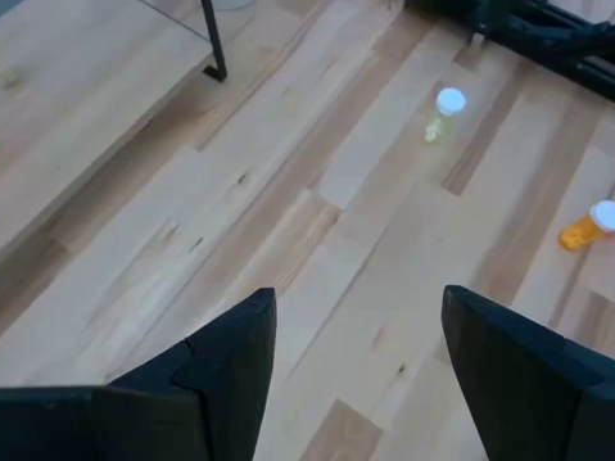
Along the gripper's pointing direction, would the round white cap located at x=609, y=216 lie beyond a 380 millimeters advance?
no
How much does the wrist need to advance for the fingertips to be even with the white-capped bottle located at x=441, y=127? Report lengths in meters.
Looks like 0.362 meters.
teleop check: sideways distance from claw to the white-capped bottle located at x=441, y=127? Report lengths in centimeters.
Best guess: 11.7 centimeters to the right.
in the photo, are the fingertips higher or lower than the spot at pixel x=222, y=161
The fingertips are lower in the photo.
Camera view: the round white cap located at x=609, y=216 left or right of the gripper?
That's right.
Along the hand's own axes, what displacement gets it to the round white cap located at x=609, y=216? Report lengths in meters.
Shift 0.233 meters to the right, 0.050 meters down and 0.238 meters forward.
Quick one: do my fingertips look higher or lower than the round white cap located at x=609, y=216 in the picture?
The fingertips are lower in the picture.
